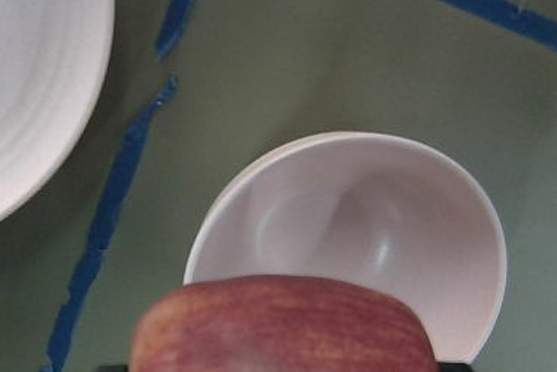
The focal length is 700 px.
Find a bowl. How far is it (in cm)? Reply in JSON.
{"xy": [375, 211], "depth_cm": 30.3}
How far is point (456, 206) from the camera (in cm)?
26.7
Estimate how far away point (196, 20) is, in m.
0.27
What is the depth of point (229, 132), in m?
0.28
